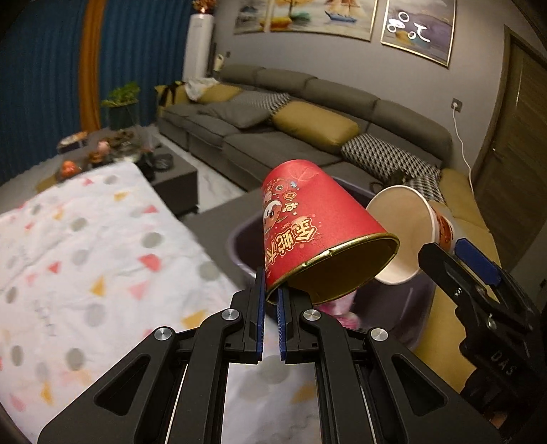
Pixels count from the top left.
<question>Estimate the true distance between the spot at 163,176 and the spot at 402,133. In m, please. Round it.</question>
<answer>~1.5m</answer>
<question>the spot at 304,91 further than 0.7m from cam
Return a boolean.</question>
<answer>True</answer>
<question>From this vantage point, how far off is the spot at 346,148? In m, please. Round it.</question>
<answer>~1.3m</answer>
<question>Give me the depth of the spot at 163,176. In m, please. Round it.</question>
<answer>~0.8m</answer>
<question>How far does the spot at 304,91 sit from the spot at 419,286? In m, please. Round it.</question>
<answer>~1.9m</answer>
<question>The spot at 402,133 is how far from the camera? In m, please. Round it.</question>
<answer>~1.3m</answer>
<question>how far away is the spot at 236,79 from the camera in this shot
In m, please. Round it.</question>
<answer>~2.1m</answer>
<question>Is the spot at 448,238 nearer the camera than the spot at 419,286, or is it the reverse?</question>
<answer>The spot at 448,238</answer>
